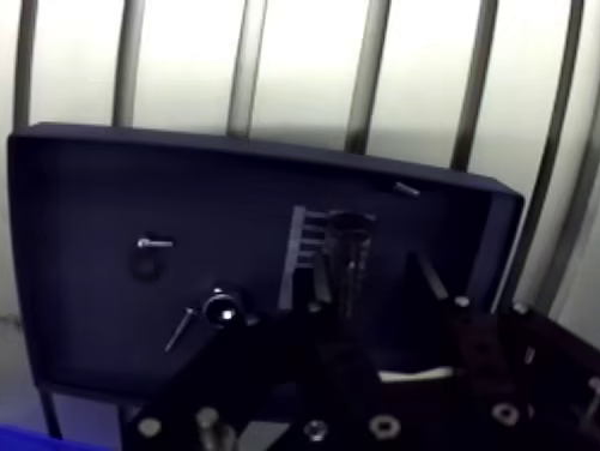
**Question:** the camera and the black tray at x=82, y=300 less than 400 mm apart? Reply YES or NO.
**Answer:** YES

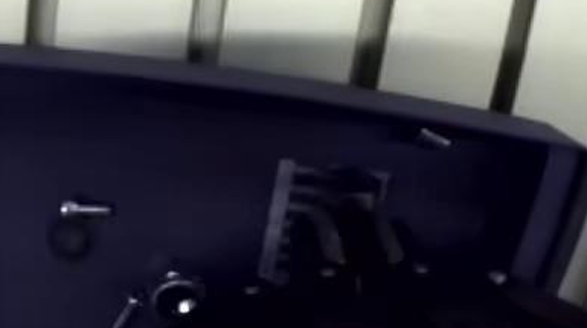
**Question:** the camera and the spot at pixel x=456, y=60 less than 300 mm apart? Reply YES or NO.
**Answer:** YES

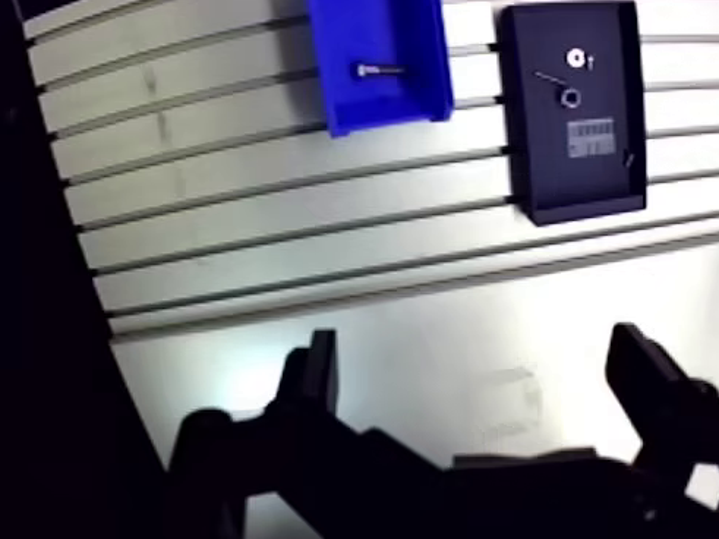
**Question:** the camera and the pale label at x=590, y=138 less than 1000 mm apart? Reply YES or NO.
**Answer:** YES

